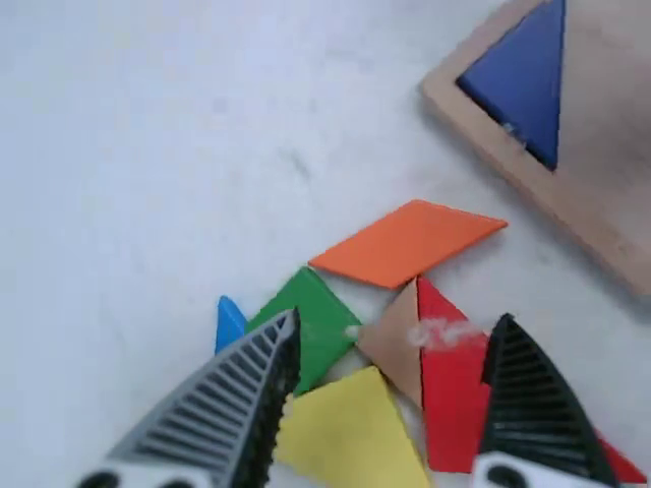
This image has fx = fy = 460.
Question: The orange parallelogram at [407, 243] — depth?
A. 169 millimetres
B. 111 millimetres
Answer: A

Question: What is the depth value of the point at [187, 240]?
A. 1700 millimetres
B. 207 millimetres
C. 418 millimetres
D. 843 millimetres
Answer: B

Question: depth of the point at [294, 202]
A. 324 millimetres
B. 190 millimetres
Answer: B

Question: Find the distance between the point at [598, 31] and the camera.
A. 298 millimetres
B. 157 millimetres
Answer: B

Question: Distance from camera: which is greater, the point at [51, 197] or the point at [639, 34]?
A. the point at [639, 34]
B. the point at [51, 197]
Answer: B

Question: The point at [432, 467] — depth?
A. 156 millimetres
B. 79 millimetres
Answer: A

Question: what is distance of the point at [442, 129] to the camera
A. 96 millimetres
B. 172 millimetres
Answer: B

